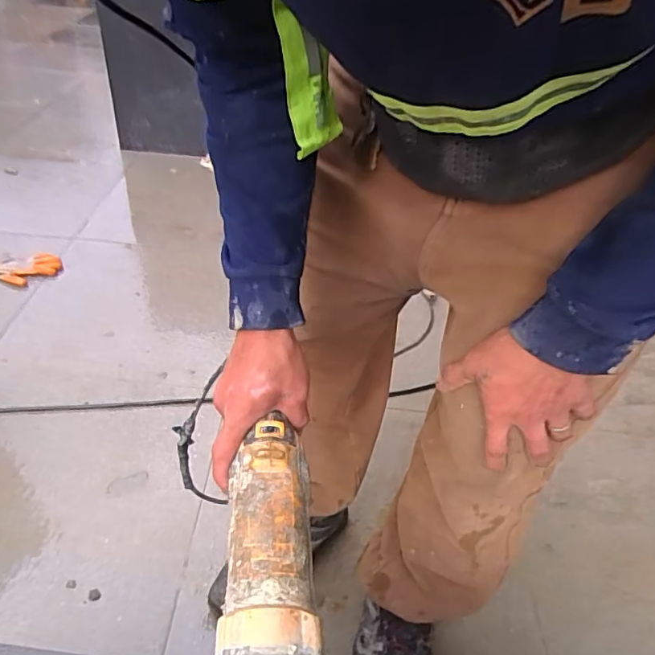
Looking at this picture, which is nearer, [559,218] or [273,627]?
[273,627]

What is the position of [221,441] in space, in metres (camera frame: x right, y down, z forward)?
(-0.089, 0.095, 0.403)

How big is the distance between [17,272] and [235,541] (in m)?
1.31

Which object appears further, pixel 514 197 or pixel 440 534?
pixel 440 534

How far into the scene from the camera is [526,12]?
0.782ft

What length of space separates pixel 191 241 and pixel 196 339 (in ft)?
1.55

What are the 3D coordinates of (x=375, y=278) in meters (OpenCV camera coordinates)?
(0.044, -0.044, 0.551)

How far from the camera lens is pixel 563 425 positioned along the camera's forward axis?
1.543ft

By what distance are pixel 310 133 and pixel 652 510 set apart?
1005 millimetres

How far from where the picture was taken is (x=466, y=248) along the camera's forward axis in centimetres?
47.3

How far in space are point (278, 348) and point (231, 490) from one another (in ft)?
0.40

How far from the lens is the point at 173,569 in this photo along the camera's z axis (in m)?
0.81

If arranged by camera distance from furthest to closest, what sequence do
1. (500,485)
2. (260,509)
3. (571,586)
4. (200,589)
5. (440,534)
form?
(571,586) → (200,589) → (440,534) → (500,485) → (260,509)

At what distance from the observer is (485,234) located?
0.47m

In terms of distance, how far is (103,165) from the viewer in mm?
2001

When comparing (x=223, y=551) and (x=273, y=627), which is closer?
(x=273, y=627)

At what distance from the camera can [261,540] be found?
34.5 centimetres

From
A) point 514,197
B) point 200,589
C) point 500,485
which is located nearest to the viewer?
point 514,197

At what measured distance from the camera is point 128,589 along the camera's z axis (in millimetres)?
767

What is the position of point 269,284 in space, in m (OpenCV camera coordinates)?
(-0.050, -0.031, 0.415)

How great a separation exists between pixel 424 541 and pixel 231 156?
0.51 metres

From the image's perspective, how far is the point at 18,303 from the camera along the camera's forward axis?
128.9 centimetres

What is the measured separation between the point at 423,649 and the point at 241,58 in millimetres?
753
